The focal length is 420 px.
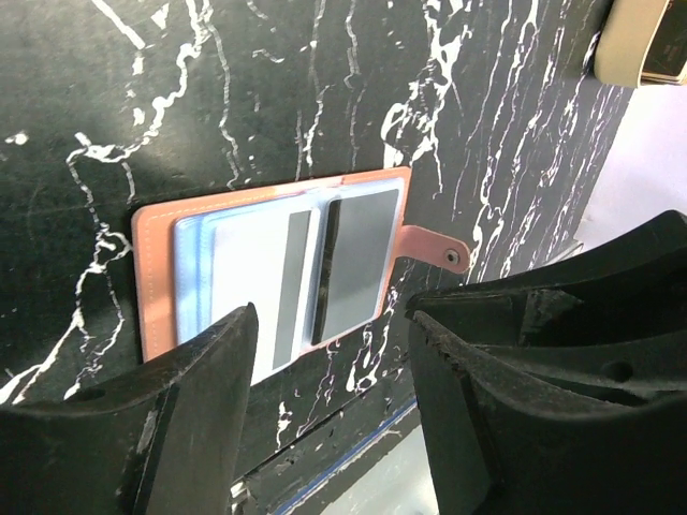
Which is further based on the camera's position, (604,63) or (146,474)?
(604,63)

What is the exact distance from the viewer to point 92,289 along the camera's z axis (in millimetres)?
140

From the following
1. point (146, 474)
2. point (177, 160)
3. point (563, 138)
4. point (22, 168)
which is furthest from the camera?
point (563, 138)

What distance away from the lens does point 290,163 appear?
0.180m

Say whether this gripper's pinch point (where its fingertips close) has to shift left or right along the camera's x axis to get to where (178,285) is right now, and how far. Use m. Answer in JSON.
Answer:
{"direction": "left", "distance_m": 0.056}

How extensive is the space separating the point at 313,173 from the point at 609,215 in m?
0.654

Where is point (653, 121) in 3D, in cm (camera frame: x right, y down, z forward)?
(45.1, -19.7, 59.1)

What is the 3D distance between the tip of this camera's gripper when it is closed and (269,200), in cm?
5.6

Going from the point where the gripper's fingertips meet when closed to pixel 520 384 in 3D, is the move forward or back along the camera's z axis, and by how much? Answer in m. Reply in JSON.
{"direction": "back", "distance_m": 0.070}

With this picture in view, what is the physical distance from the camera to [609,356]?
153 mm

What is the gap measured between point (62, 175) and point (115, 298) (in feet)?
0.154

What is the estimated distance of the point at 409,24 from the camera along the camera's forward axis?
19.7 cm

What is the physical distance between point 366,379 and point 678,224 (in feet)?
0.731

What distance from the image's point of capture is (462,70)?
245 millimetres

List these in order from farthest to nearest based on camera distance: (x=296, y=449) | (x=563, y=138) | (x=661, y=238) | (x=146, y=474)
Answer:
1. (x=563, y=138)
2. (x=296, y=449)
3. (x=661, y=238)
4. (x=146, y=474)

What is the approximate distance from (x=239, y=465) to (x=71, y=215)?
0.184 metres

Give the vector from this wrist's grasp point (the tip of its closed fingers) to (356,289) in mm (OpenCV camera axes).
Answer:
(14, -2, 93)

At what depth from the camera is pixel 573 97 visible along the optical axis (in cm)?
40.1

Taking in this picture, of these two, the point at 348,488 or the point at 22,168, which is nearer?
the point at 22,168

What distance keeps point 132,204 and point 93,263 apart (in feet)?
0.075

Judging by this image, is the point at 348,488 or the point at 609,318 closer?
the point at 609,318

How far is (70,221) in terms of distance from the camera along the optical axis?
126 mm

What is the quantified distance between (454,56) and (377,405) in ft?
0.900

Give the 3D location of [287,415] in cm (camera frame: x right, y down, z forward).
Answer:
(-3.0, 9.7, 26.3)

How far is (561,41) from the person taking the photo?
1.083ft

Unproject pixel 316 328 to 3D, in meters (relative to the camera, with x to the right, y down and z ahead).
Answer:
(-0.011, 0.037, 0.230)

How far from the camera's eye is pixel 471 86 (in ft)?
0.853
